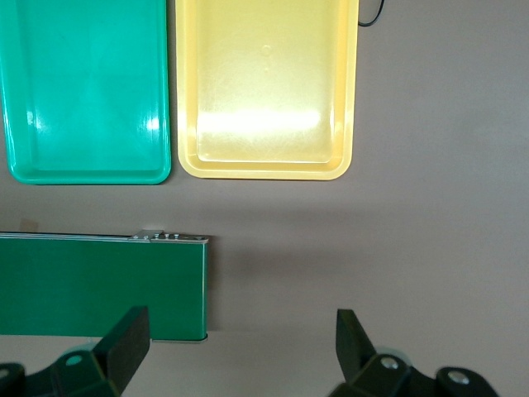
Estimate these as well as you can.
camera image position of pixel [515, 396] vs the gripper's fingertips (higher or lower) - Lower.
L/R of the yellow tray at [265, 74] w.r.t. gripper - Right.
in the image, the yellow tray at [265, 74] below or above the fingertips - Above.
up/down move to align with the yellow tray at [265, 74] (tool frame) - Up 214 millimeters.
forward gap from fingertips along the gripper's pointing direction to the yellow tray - 359 millimeters.
